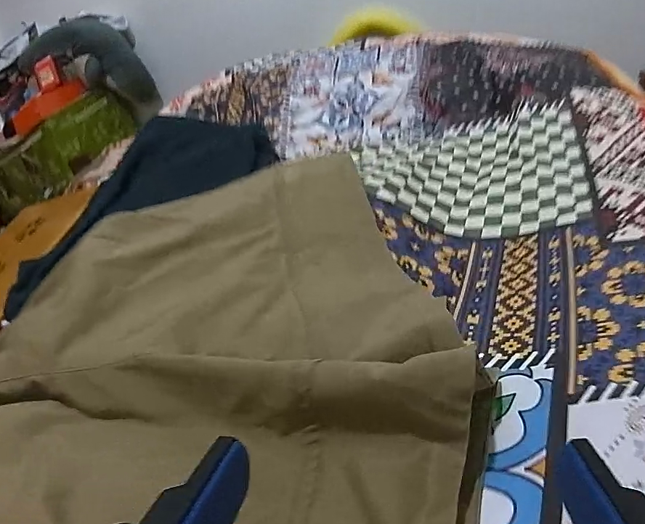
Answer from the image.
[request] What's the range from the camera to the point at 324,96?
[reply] Depth: 62.6 centimeters.
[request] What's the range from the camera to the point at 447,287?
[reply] Depth: 28.7 centimeters.
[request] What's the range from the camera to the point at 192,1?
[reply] Depth: 136.8 centimeters.
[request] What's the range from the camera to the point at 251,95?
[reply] Depth: 67.6 centimeters.
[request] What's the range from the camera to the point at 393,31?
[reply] Depth: 128.7 centimeters.
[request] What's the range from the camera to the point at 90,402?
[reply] Depth: 19.5 centimeters.
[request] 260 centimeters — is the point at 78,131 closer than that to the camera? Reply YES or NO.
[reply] YES
